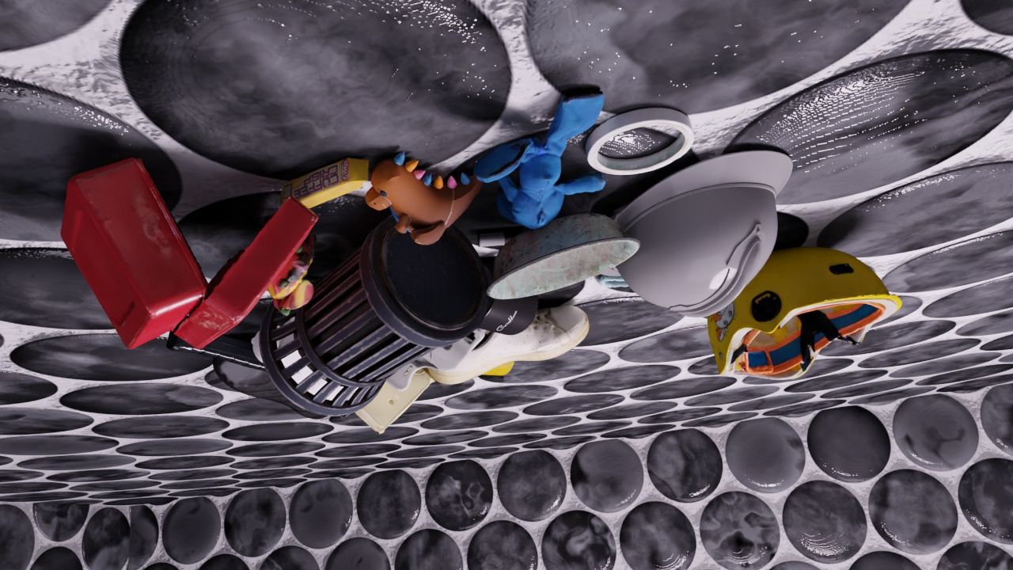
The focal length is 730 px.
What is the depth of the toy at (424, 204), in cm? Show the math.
Edge pixels: (375, 166), (458, 218)
Actual span across the view ≈ 8.7 cm
Span in pixels = √((458 − 375)² + (218 − 166)²) = 98 px
Depth = focal length × actual span / span in pixels = 730 × 8.7 / 98 = 64.8 cm
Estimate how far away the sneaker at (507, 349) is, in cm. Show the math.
Edge pixels: (436, 381), (585, 312)
Actual span across the view ≈ 23.3 cm
Span in pixels = √((585 − 436)² + (381 − 312)²) = 164 px
Depth = focal length × actual span / span in pixels = 730 × 23.3 / 164 = 103.7 cm
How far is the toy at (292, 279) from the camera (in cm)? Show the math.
Edge pixels: (314, 237), (270, 296)
Actual span across the view ≈ 7.5 cm
Span in pixels = √((314 − 270)² + (296 − 237)²) = 74 px
Depth = focal length × actual span / span in pixels = 730 × 7.5 / 74 = 74.0 cm
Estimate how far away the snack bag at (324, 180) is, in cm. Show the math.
Edge pixels: (282, 202), (368, 166)
Actual span across the view ≈ 8.2 cm
Span in pixels = √((368 − 282)² + (202 − 166)²) = 93 px
Depth = focal length × actual span / span in pixels = 730 × 8.2 / 93 = 64.4 cm
